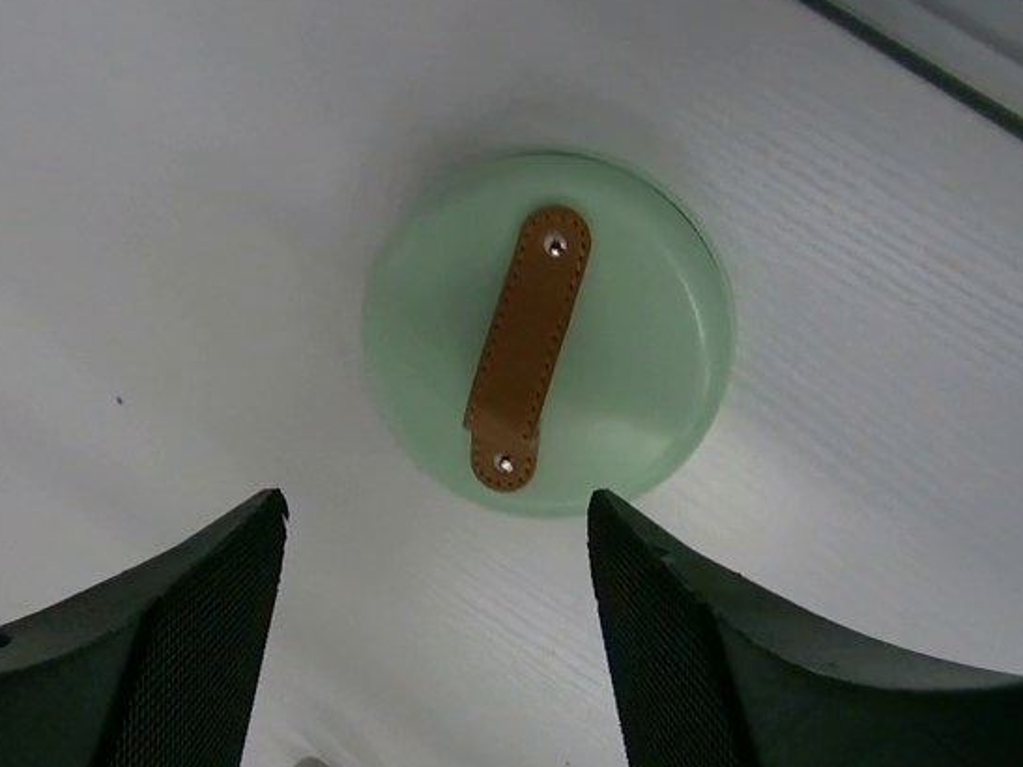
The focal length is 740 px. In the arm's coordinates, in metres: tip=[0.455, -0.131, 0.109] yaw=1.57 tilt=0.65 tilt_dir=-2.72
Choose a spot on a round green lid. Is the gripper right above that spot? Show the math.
Round green lid: at (548, 324)
Going straight down, the gripper lands at: (498, 412)
Gap right in the image ≈ 0.012 m
Gap up in the image ≈ 0.024 m
Image right, in the arm's axes = (cos(yaw), sin(yaw)) = (cos(1.57), sin(1.57)) = (0.001, 1.000)
Image up, in the arm's axes = (-sin(yaw), cos(yaw)) = (-1.000, 0.001)
Move = gap right * image right + gap up * image up = 0.012 * (0.001, 1.000) + 0.024 * (-1.000, 0.001) = (-0.024, 0.012) m
Target = tip + move = (0.455, -0.131) + (-0.024, 0.012) = (0.431, -0.119) m
Length of the move = sqrt((-0.024)^2 + 0.012^2) = 0.027 m
Lined up (within 0.02 m)? 0.027 >= 0.02, so no
